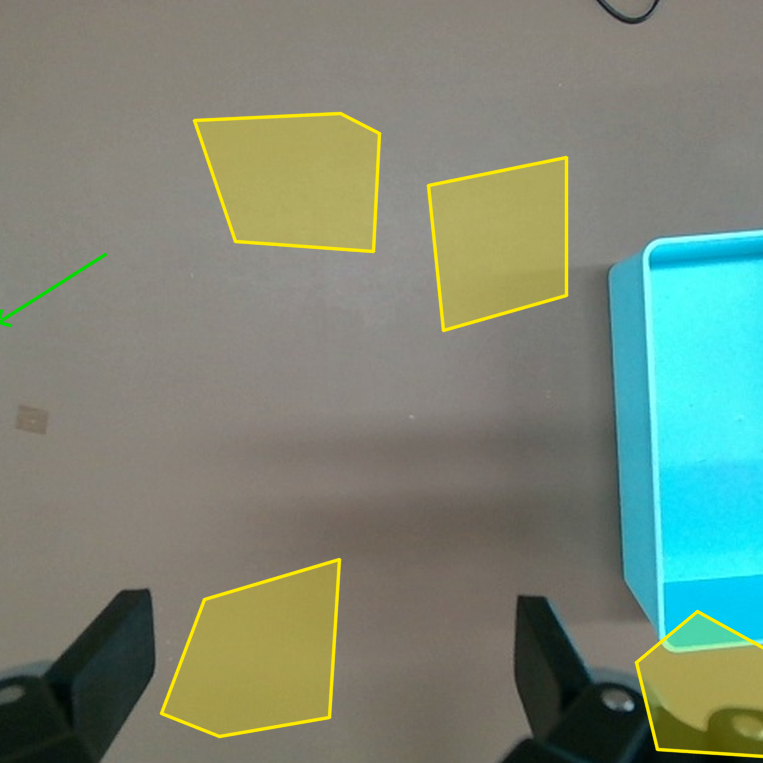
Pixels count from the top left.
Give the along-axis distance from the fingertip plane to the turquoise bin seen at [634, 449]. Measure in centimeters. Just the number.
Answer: 34.9
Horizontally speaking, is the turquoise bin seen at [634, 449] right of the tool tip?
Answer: Yes.
